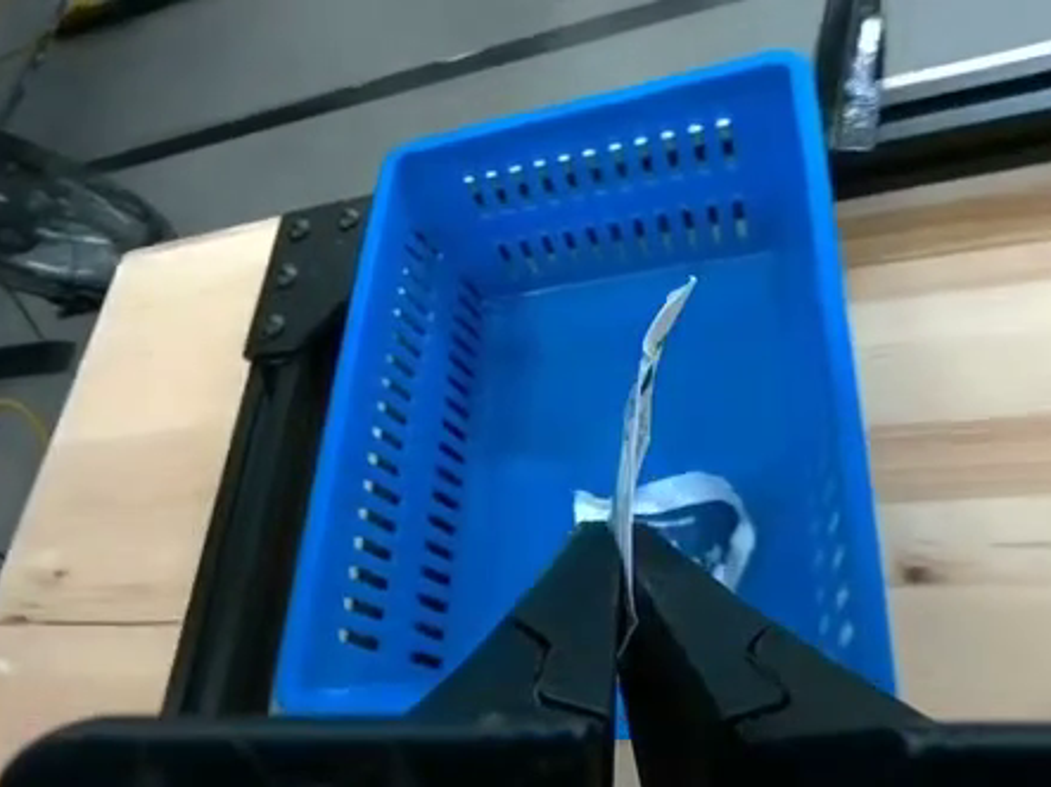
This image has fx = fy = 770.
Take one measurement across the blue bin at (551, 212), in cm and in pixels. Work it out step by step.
True size ≈ 11.1 cm
Opposite edges: (334, 397), (852, 370)
Size in pixels = √((852 − 334)² + (397 − 370)²) = 519 px
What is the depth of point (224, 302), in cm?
30.3
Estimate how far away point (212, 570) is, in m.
0.217
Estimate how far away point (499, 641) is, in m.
0.069
